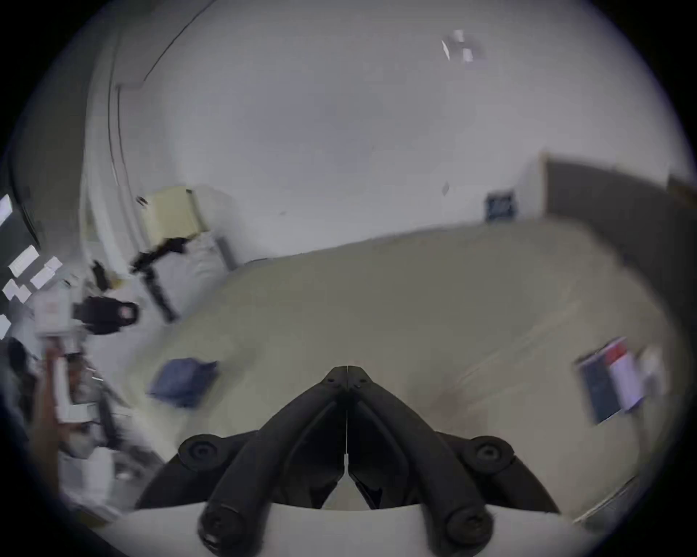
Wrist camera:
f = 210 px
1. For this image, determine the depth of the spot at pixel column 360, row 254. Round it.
approx. 45 in
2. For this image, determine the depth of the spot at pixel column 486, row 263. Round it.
approx. 29 in
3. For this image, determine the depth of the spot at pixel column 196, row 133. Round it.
approx. 40 in
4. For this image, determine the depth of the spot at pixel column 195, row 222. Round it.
approx. 53 in
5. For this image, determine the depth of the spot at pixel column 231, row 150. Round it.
approx. 42 in
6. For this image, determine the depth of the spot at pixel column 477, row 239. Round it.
approx. 40 in
